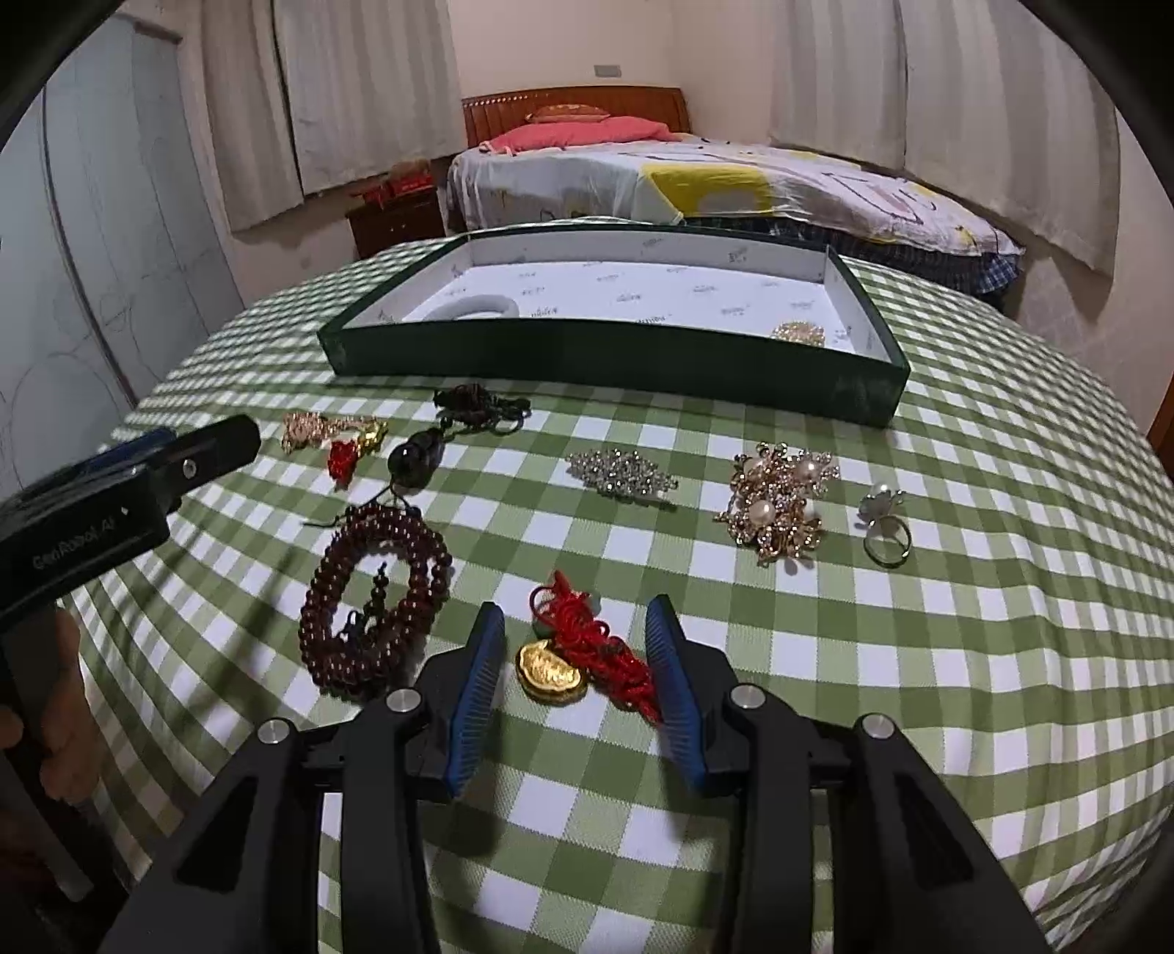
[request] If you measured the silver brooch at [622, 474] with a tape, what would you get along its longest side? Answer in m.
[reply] 0.043 meters
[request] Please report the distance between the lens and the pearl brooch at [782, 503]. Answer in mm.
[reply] 137 millimeters
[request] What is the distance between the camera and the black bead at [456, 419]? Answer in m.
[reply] 0.198 meters
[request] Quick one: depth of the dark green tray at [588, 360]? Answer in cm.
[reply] 20.2 centimeters
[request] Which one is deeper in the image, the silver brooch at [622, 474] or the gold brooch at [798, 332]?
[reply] the gold brooch
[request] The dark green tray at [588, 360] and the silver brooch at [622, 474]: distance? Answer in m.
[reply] 0.067 meters
